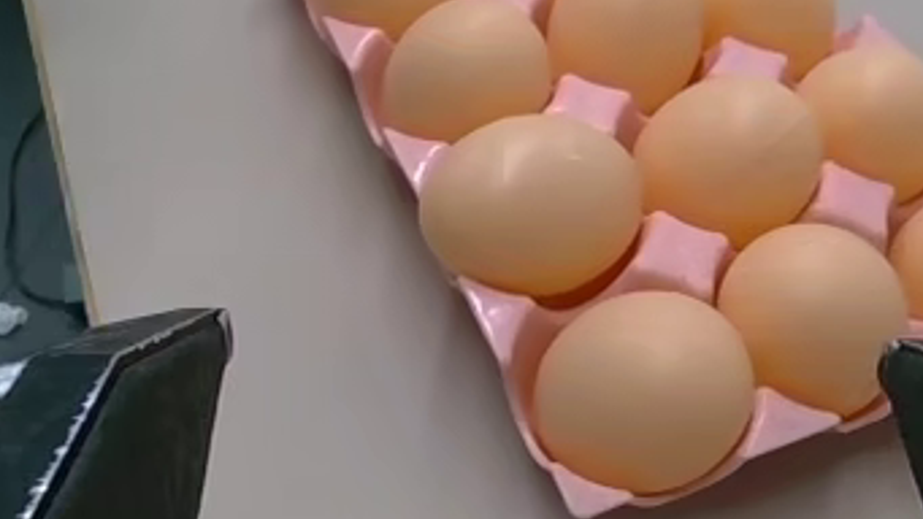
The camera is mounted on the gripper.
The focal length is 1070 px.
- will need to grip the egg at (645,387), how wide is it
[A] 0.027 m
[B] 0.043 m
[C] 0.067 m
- [B] 0.043 m
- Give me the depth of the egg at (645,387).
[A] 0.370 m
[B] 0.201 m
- [B] 0.201 m
